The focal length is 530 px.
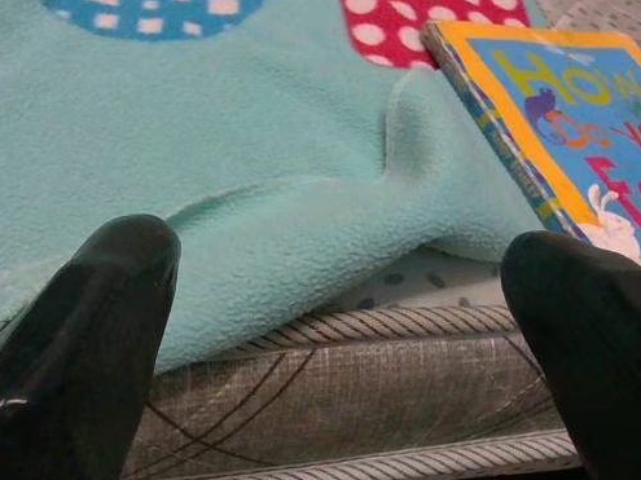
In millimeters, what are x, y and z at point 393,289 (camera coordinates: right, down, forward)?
(28, 19, 201)

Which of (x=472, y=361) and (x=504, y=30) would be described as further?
(x=504, y=30)

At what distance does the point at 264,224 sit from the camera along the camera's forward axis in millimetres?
184

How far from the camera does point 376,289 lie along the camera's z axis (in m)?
0.20

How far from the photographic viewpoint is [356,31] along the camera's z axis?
290 mm

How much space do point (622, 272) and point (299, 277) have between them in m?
0.11

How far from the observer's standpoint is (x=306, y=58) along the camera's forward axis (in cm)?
26.4

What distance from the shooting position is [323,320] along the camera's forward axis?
18.4 centimetres

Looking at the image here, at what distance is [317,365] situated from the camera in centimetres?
18.4

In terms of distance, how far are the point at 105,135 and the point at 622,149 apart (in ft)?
0.83

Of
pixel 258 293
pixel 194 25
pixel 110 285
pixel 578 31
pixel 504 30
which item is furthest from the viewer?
pixel 578 31

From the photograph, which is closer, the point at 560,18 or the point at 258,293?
the point at 258,293

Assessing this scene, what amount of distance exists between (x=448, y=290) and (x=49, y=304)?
0.534ft

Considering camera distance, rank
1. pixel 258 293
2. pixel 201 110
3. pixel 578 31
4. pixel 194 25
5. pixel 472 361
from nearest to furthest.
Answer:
pixel 258 293 → pixel 472 361 → pixel 201 110 → pixel 194 25 → pixel 578 31

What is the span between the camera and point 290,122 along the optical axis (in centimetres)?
23.0

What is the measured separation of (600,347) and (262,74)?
0.21 metres

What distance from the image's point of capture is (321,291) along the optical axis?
0.17m

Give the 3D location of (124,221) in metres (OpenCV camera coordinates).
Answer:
(-0.035, -0.003, 0.092)

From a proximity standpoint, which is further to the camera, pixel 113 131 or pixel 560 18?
pixel 560 18

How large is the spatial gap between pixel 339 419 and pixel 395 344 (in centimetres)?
3.5

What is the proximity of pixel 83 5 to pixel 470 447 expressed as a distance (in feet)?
0.89

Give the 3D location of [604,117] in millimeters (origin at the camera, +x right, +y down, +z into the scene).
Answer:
(157, -68, 287)

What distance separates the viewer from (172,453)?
182 mm
